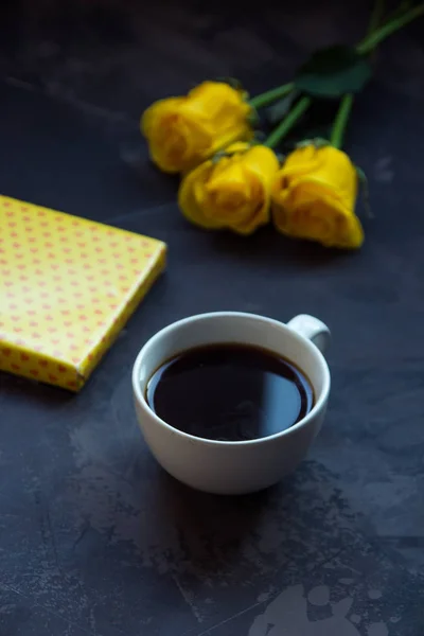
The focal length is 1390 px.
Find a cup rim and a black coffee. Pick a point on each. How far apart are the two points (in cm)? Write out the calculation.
Cup rim: at (242, 316), depth ≈ 69.6 cm
Black coffee: at (229, 393), depth ≈ 68.3 cm
Gap in the image plane ≈ 3.9 cm
Depth gap = 69.6 - 68.3 = 1.3 cm
Total distance = √(gap in the image plane² + depth gap²) = √(3.9² + 1.3²) = 4.1 cm
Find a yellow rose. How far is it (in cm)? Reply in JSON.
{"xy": [195, 125], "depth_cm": 83.9}
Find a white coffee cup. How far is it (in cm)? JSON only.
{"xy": [239, 454], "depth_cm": 63.3}
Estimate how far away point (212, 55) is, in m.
0.993
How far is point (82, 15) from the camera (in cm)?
103.2
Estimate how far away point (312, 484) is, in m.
0.687
